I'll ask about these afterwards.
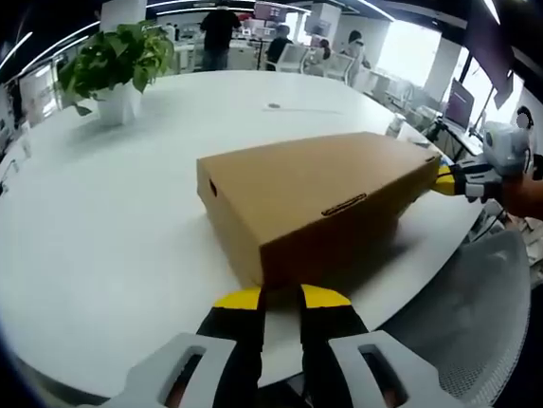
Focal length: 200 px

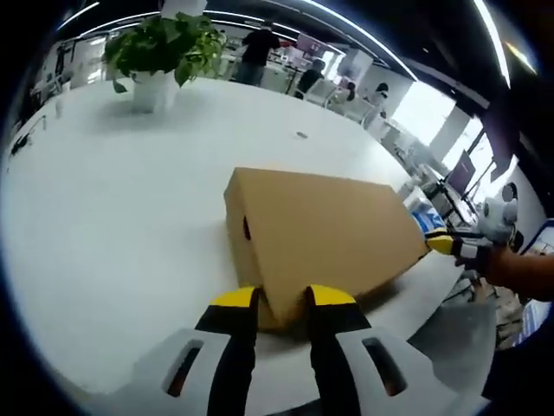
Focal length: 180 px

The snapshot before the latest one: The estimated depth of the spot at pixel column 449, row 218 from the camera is 13 inches.
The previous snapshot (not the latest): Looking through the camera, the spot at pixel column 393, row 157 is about 7 inches away.
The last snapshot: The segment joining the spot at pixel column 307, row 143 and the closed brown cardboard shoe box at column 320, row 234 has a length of 17 inches.
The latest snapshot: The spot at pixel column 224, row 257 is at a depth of 8 inches.
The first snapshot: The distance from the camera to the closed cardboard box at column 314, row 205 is 4 inches.
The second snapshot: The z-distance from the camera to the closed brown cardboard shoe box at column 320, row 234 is 6 inches.
